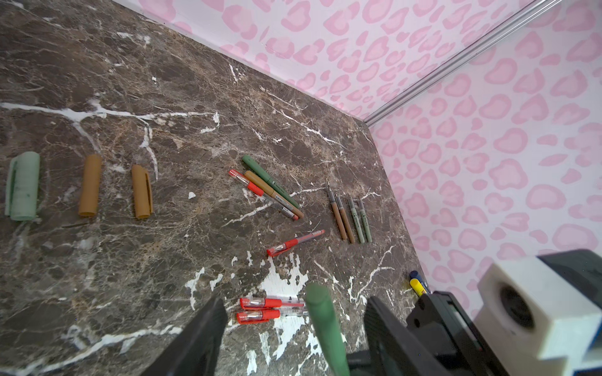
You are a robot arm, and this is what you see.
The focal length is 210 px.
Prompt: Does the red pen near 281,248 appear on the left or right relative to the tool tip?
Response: Left.

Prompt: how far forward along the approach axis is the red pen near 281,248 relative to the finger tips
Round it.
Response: Around 20 cm.

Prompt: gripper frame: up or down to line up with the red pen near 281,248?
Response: Down.

